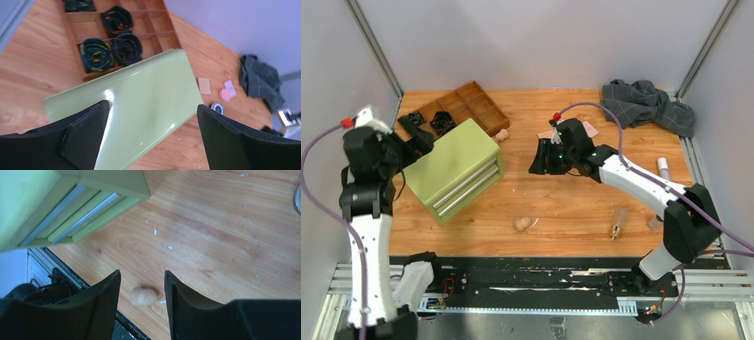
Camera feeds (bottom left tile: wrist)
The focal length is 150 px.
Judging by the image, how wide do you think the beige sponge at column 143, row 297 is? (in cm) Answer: About 3.3 centimeters, judging by the image.
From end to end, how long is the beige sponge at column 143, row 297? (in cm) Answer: It comes to about 5.4 centimeters.
